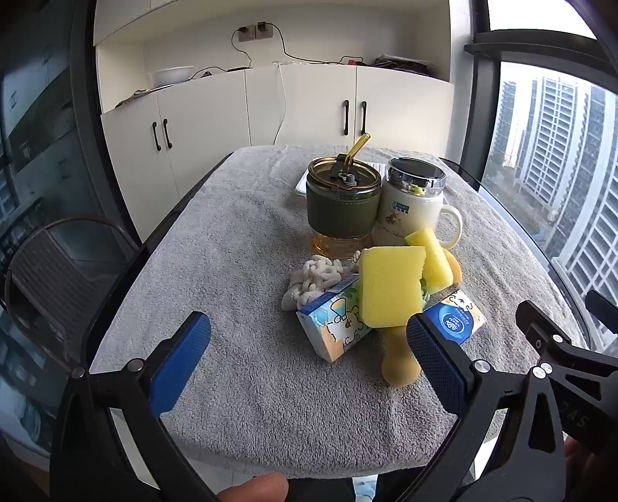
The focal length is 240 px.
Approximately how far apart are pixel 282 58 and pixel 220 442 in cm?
133.9

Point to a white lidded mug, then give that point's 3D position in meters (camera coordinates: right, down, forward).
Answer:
(413, 208), at (0.123, -0.044, 0.253)

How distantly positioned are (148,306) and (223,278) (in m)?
0.11

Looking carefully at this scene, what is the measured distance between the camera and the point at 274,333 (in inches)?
8.91

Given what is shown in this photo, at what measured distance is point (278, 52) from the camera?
88.2 centimetres

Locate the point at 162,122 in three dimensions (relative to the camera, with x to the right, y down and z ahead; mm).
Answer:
(-593, -510, 745)

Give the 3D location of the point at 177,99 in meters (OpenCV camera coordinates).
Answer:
(-0.503, -0.572, 0.691)

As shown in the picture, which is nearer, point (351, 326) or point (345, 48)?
point (351, 326)

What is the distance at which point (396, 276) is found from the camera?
0.607 feet

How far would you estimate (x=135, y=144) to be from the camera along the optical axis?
0.79 meters

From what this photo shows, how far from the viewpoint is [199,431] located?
142mm

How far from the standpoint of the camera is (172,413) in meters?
0.15

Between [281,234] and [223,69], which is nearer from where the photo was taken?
[281,234]

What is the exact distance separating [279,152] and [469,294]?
627 mm

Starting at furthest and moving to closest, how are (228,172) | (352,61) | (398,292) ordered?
(352,61) → (228,172) → (398,292)

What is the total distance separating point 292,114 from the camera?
0.75 metres

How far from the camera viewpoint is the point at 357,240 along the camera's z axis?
0.946 ft

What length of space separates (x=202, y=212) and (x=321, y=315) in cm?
33.2
